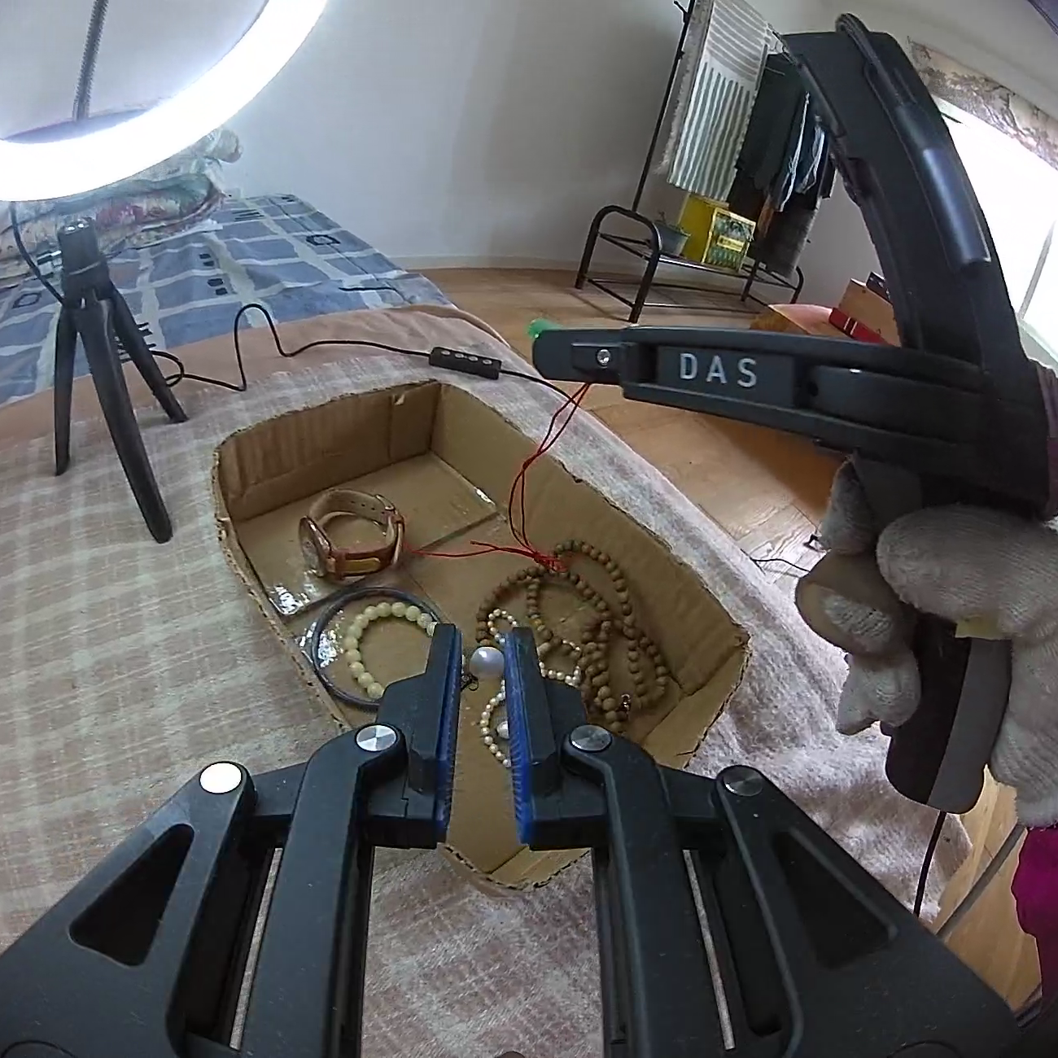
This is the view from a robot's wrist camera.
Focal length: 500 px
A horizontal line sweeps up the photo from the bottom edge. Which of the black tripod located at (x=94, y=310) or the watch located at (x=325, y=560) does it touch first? The watch
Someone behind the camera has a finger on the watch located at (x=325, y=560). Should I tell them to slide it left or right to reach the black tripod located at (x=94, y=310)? Left
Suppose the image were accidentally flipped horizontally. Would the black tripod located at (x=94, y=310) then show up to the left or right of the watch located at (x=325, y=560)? Right
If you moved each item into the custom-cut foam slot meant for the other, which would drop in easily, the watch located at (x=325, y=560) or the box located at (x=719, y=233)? The watch
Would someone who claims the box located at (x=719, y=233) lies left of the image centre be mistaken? Yes
